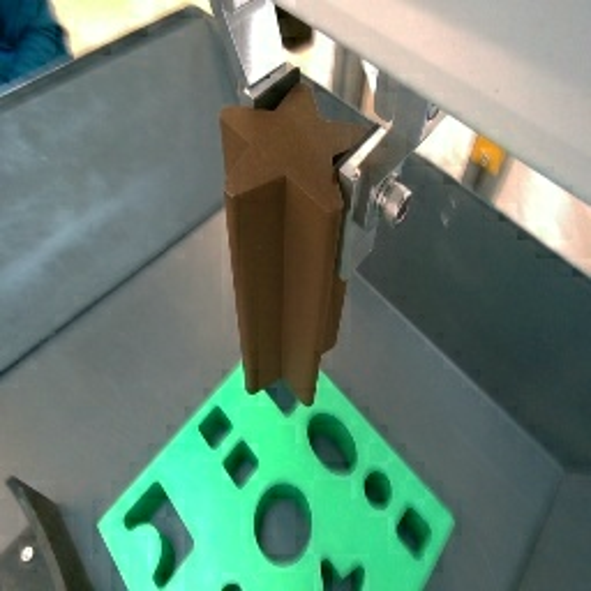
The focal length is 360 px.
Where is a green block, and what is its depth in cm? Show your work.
Pixel: (375, 525)
Endpoints: (137, 479), (419, 479)
Size in the image = 419 − 137 = 282 px
Real size ≈ 26.5 cm
Distance from the camera = focal length × real size / size in the image = 360 × 26.5 / 282 = 33.8 cm
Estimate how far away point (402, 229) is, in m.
0.42
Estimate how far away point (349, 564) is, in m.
0.31
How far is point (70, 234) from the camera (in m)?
0.45
